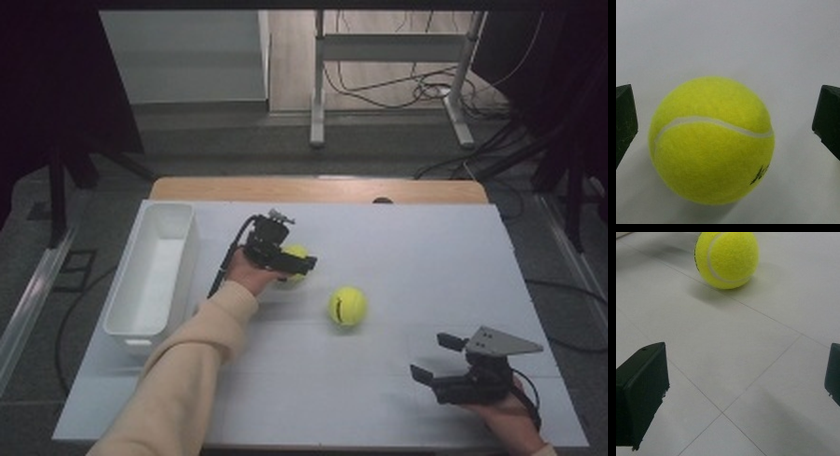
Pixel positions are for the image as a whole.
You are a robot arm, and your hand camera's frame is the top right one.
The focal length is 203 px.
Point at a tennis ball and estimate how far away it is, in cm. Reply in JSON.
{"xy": [711, 140], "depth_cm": 8.1}
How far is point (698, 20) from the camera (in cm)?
18.0
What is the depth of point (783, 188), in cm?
13.9
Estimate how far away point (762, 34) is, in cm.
18.5
